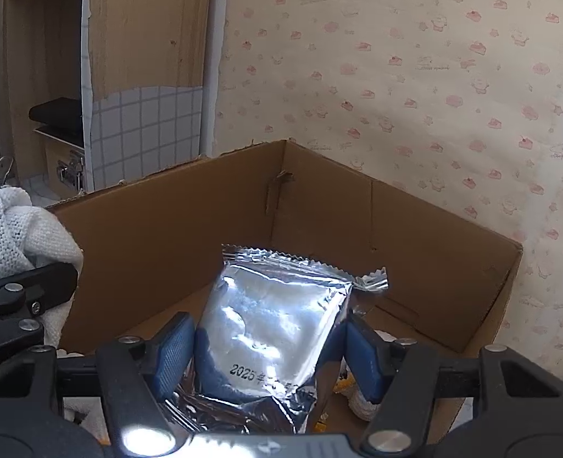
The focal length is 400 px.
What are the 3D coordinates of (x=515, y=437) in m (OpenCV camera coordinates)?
(0.038, 0.034, 0.053)

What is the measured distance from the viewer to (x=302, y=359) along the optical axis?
0.395 ft

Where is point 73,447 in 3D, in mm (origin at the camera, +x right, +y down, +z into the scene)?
(-31, 33, 50)

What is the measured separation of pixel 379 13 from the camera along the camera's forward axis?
0.263 m

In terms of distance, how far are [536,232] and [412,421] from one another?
0.829 ft

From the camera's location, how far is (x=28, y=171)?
438 millimetres

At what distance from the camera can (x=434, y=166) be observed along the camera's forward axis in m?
0.285

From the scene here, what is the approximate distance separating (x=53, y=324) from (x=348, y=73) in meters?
0.261

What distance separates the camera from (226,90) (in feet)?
1.215

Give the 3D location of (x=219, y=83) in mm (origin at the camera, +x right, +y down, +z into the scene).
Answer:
(-59, -138, 371)

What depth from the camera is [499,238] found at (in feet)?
0.866

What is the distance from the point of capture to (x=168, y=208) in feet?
0.920

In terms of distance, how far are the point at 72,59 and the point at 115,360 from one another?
478 mm

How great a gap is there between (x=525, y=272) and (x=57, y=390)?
0.303m

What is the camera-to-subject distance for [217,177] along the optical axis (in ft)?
1.009

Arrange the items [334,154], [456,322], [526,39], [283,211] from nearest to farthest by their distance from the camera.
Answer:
[526,39] < [456,322] < [334,154] < [283,211]

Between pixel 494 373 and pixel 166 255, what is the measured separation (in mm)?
256

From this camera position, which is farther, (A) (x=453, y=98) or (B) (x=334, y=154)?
(B) (x=334, y=154)

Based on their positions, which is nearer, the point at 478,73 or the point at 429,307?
the point at 478,73

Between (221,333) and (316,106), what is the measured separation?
24.0cm

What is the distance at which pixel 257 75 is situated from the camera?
34.3 centimetres

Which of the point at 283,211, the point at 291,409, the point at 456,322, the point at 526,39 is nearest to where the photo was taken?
the point at 291,409

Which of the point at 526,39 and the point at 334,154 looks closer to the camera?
the point at 526,39
